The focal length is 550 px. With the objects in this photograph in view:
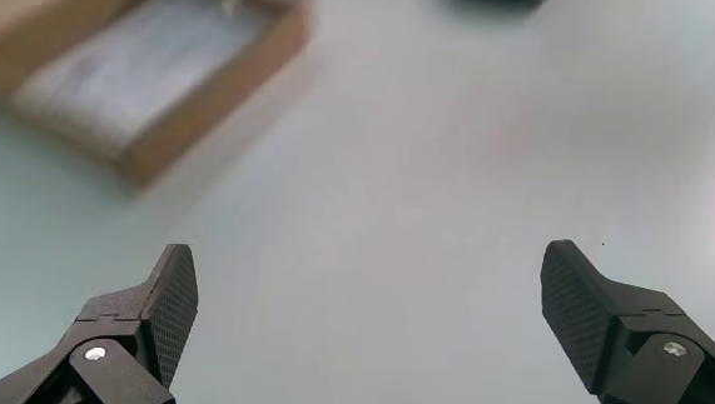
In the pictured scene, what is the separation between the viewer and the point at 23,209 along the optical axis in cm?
37.4

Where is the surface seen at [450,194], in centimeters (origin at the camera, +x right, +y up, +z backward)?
(6.9, 0.5, -41.2)

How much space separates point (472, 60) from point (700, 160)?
21.1cm

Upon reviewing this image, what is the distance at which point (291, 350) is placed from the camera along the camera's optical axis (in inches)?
12.62

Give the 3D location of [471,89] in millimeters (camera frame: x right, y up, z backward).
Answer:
(100, 99, -495)

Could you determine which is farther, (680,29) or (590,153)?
(680,29)

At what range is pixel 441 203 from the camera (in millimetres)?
405

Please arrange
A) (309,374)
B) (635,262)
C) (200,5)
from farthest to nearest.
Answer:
1. (200,5)
2. (635,262)
3. (309,374)

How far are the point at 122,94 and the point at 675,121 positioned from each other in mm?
475

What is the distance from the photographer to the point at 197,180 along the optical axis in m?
0.40

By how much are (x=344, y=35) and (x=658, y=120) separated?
28.9cm

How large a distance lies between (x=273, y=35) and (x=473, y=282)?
0.26m

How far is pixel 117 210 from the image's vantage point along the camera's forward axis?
37.8 centimetres

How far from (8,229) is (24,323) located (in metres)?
0.08

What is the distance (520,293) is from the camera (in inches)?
14.30

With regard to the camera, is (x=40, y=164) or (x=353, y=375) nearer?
(x=353, y=375)

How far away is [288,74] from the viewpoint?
0.49 metres

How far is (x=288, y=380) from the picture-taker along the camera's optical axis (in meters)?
0.31

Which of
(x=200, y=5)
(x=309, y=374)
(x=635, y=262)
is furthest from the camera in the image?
(x=200, y=5)

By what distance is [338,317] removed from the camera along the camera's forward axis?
33.7 centimetres

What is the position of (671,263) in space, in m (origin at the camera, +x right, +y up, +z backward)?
(0.224, -0.044, -0.396)

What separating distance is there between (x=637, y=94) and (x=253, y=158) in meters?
0.35

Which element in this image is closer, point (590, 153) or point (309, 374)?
point (309, 374)
